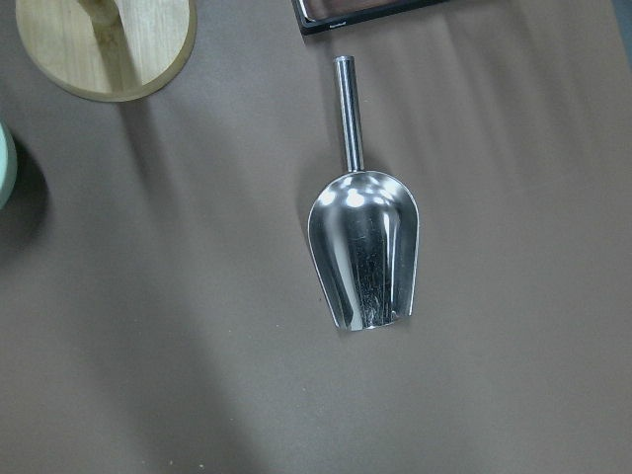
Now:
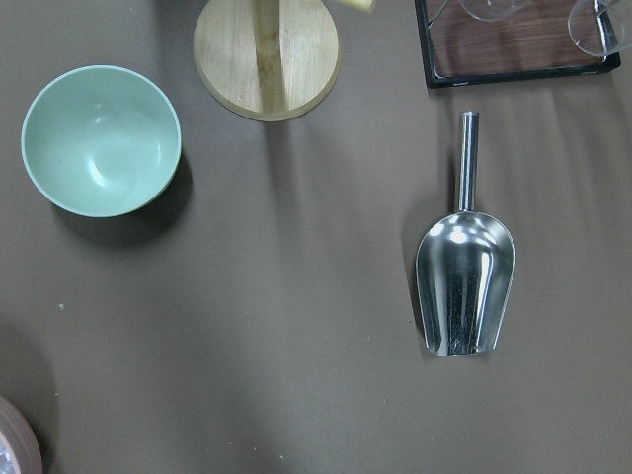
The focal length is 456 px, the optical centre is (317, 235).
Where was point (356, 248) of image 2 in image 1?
[249, 229]
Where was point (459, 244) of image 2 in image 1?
[357, 207]
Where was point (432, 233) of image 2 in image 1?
[323, 202]
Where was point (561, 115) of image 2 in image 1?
[457, 43]
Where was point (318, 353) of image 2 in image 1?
[224, 350]
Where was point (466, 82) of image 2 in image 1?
[344, 22]
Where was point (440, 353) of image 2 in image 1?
[354, 327]
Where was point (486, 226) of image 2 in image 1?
[382, 184]
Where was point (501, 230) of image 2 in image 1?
[397, 185]
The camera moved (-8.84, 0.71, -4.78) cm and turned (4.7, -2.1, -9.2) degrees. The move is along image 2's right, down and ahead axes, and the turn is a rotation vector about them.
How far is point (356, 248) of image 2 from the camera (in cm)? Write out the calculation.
Same point in image 1: (249, 229)
Lens distortion: small
Corrected for the turn = (249, 229) rotated by (-4.7, 2.1, 9.2) degrees = (265, 257)
Parallax in x = 265 - 356 = -91 px
Pixels from centre = 265 - 317 = -52 px
Depth = (focal length * move right - pixels from centre * move ahead) / parallax = (456 * (-8.84) - (-52) * (-4.78)) / (-91) = (-4031.04 - 248.56) / (-91) = -4279.6 / (-91) = 47.0 cm
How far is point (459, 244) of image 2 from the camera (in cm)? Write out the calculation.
Same point in image 1: (357, 207)
Lens distortion: small
Corrected for the turn = (357, 207) rotated by (-4.7, 2.1, 9.2) degrees = (375, 252)
Parallax in x = 375 - 459 = -84 px
Pixels from centre = 375 - 317 = 58 px
Depth = (focal length * move right - pixels from centre * move ahead) / parallax = (456 * (-8.84) - 58 * (-4.78)) / (-84) = (-4031.04 - (-277.24)) / (-84) = -3753.8 / (-84) = 44.7 cm
